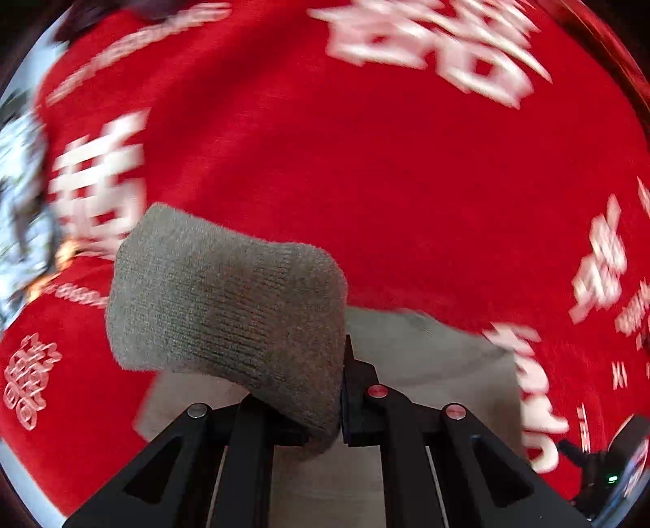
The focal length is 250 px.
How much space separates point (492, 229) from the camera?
0.226 meters

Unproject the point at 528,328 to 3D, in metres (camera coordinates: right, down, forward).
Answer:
(0.347, 0.090, 0.322)

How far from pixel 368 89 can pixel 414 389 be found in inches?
12.68

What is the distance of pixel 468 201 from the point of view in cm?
21.8

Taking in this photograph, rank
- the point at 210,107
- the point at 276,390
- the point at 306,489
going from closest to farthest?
the point at 276,390, the point at 306,489, the point at 210,107

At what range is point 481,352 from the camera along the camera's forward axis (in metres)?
0.288

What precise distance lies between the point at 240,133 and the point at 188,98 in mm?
85

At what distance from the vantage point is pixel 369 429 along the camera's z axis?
0.209 feet

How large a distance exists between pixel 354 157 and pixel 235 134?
128mm

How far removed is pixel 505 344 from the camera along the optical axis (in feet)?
1.021

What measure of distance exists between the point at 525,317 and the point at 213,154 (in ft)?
1.566

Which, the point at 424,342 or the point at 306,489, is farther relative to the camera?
the point at 424,342

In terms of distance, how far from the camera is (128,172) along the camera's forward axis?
0.239 metres

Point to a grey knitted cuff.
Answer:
(228, 297)

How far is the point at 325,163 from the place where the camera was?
8.88 inches

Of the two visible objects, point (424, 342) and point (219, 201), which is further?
point (424, 342)

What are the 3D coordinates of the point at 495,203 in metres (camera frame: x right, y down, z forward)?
(0.178, -0.076, 0.213)

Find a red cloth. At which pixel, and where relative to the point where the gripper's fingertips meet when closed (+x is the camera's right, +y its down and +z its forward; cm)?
(366,162), offset (3.8, -14.2, 8.8)

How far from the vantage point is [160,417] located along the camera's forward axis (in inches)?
8.31
